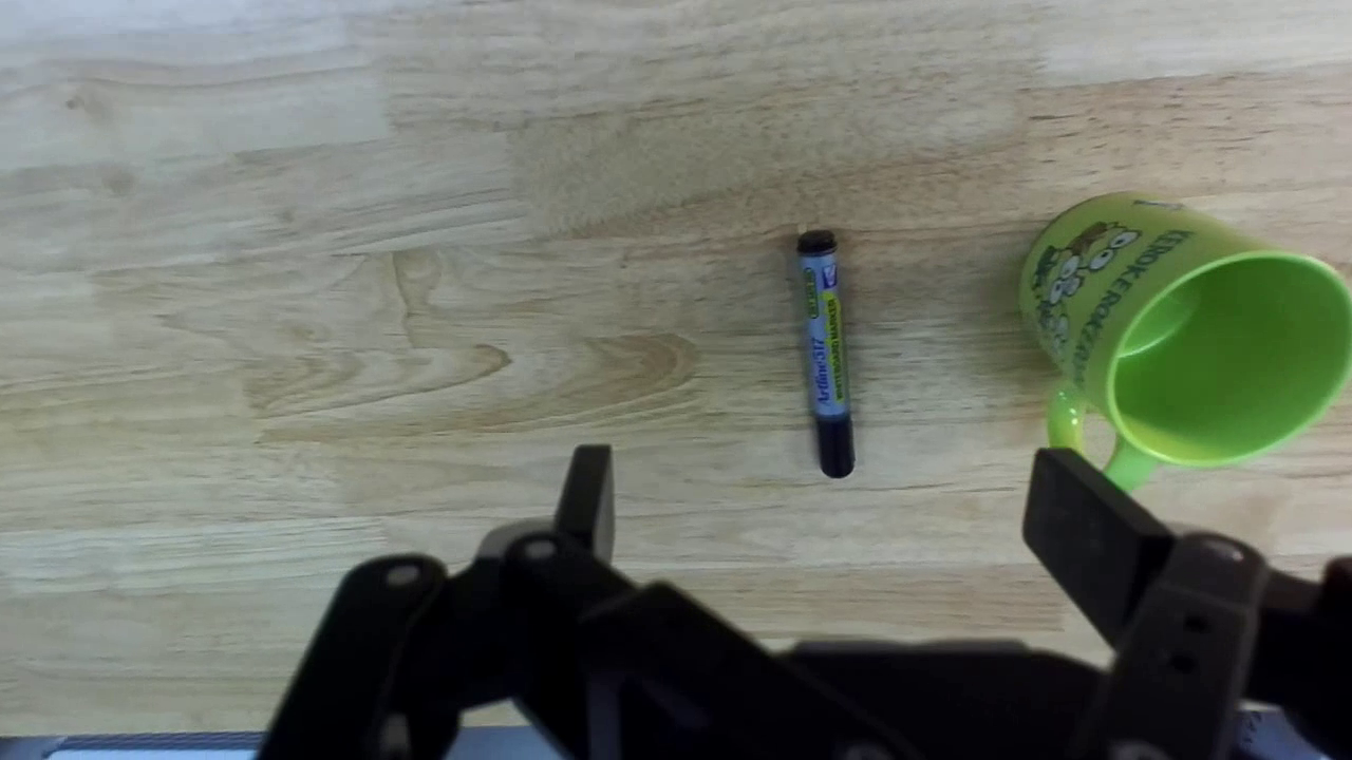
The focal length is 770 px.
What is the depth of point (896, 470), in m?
0.415
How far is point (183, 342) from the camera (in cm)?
39.7
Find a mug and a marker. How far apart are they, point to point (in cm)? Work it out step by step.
Mug: pixel (1189, 320), depth: about 35.2 cm
Marker: pixel (828, 376), depth: about 37.2 cm
Gap across the image: about 16.2 cm
Depth gap = 37.2 - 35.2 = 2.0 cm
Straight-line distance = sqrt(gap across the image^2 + depth gap^2) = sqrt(16.2^2 + 2.0^2) = 16.3 cm
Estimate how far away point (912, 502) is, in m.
0.425
